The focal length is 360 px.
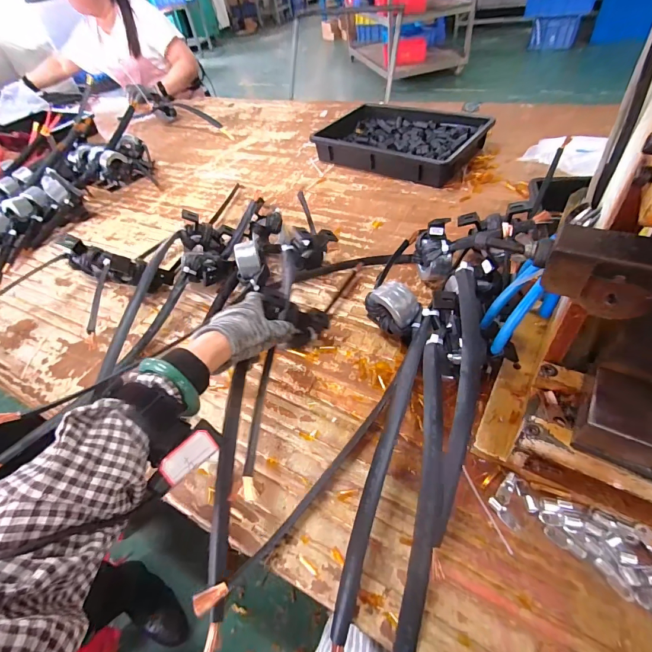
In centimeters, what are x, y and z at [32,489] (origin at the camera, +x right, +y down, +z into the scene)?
(-18.4, 10.2, 22.2)

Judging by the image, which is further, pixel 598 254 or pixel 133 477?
pixel 133 477

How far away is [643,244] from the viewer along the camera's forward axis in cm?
21.4

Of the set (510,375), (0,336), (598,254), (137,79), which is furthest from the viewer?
(137,79)

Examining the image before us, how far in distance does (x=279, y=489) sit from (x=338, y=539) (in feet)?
0.265

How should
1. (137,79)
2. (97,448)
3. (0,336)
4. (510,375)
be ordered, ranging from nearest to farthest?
(97,448) → (510,375) → (0,336) → (137,79)

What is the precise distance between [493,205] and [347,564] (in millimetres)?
647

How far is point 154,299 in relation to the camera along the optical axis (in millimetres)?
628

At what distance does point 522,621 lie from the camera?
291 millimetres

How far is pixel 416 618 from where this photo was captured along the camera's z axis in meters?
0.290

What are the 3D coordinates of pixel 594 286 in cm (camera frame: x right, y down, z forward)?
(18.2, -2.7, 24.1)

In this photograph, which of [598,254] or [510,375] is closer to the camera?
[598,254]

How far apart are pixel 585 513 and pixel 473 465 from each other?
0.332 ft

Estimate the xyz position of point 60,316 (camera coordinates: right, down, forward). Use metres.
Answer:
(-0.472, -0.016, 0.633)

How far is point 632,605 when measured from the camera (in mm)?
287

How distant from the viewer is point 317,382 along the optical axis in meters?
0.476

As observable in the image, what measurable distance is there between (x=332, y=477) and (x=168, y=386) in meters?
0.201

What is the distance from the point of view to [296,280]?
0.614 meters

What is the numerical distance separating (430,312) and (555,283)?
21.6 cm

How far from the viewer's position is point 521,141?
2.762 ft

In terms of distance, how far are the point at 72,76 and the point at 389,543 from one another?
238.9 centimetres

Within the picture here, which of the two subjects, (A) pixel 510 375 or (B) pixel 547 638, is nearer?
(B) pixel 547 638

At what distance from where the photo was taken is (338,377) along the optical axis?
0.478 metres
